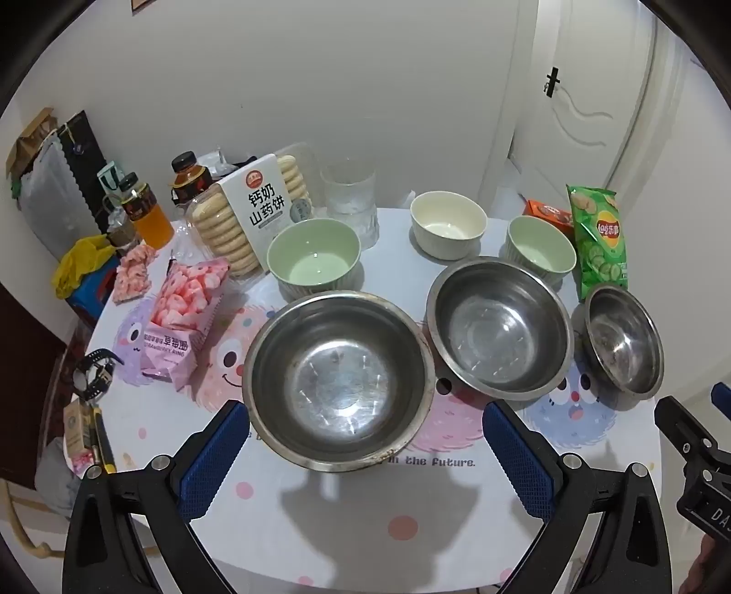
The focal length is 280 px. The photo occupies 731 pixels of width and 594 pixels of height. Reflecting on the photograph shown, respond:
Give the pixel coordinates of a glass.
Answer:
[349, 197]

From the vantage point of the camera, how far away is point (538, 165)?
139.9cm

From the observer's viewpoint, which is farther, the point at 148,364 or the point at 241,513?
the point at 148,364

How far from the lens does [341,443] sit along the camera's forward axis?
0.869 ft

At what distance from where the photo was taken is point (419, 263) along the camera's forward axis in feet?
1.279

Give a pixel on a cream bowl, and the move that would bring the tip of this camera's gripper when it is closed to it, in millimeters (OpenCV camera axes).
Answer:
[447, 224], offset (131, -192, 295)

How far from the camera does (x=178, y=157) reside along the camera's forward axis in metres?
0.302

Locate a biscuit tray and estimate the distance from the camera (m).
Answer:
[256,215], 0.328 m

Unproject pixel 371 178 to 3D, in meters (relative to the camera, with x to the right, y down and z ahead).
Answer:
(0.005, -0.176, 0.316)

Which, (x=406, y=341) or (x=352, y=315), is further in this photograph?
(x=352, y=315)

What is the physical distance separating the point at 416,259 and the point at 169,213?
4.544 feet

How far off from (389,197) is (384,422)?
0.983 metres

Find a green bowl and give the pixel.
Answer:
(315, 258)

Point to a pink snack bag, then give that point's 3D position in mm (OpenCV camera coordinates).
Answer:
(182, 315), at (-206, -6, 267)

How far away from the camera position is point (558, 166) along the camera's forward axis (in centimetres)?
119.5

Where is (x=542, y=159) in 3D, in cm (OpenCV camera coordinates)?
(113.6, -105.1, 134.3)

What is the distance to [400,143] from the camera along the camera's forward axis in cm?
84.0

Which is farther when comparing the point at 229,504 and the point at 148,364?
the point at 148,364

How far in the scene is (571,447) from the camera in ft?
0.809

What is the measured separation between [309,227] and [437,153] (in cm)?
76.4

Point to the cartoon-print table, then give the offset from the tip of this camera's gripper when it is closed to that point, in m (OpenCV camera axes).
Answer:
[347, 517], offset (-0.019, 0.158, 0.099)

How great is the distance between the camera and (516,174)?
1.858 meters

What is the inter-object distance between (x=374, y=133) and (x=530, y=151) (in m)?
1.413
